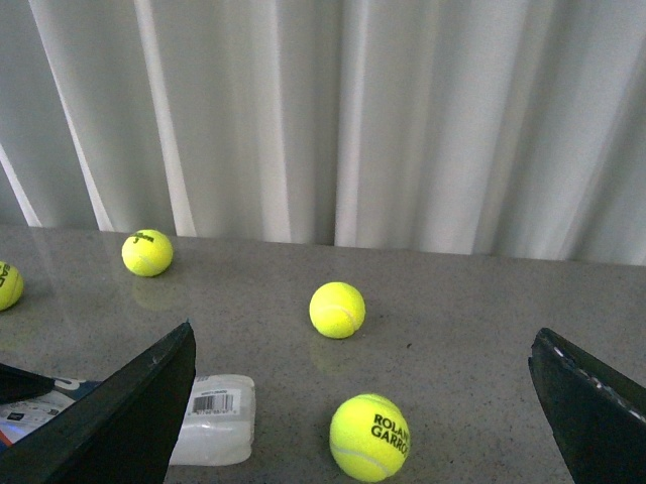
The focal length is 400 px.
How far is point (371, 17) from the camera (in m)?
0.50
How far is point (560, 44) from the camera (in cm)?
52.5
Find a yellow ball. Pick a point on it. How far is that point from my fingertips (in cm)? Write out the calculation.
Where the fingertips would meet: at (355, 337), depth ≈ 10.0 cm
Yellow ball: at (146, 251), depth ≈ 56.2 cm
Ahead = object depth − fingertip depth = 56.2 − 10.0 = 46.2 cm
Right of the fingertips ≈ -25.5 cm
Down from the fingertips ≈ -1.6 cm
Distance = √(ahead² + right² + down²) = √(46.2² + (-25.5)² + (-1.6)²) = 52.8 cm
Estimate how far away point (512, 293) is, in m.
0.58
